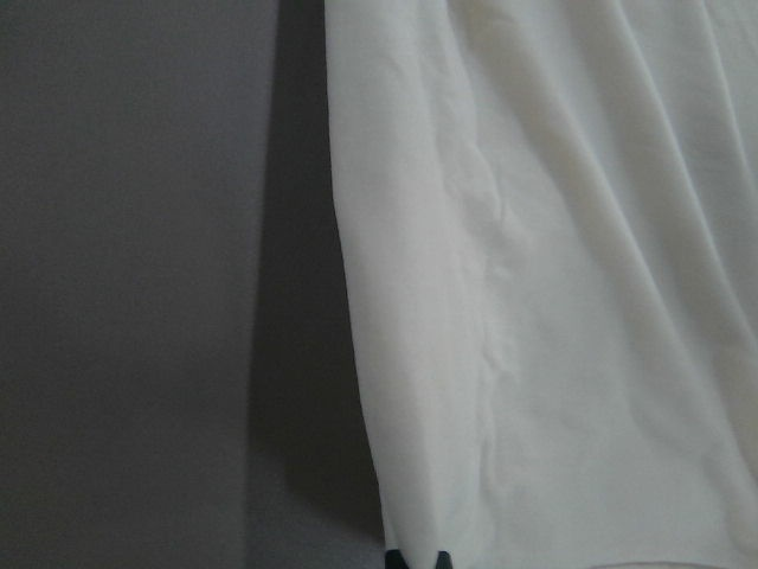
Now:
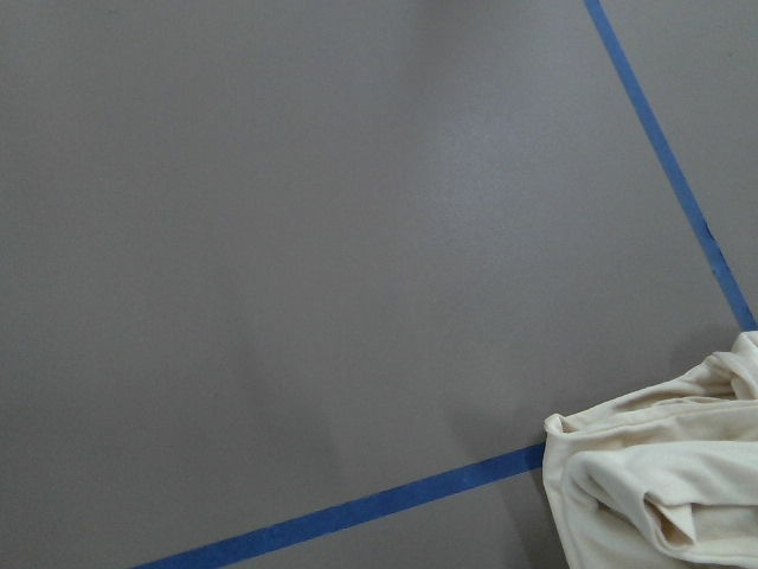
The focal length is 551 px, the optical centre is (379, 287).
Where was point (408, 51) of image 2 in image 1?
out of view
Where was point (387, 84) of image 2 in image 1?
out of view
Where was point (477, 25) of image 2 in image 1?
out of view
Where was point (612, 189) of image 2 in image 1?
out of view
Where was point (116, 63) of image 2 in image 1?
out of view
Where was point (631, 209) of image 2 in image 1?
out of view
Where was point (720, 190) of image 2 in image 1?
out of view
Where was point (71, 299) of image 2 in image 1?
out of view
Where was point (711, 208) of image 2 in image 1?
out of view
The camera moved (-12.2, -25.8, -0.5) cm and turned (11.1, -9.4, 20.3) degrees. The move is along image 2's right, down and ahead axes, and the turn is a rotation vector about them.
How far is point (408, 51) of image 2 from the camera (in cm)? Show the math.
In image 1: out of view, so can't triangulate
Depth by eye ≈ 31.2 cm
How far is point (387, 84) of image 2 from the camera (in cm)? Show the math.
In image 1: out of view, so can't triangulate
Depth by eye ≈ 30.5 cm
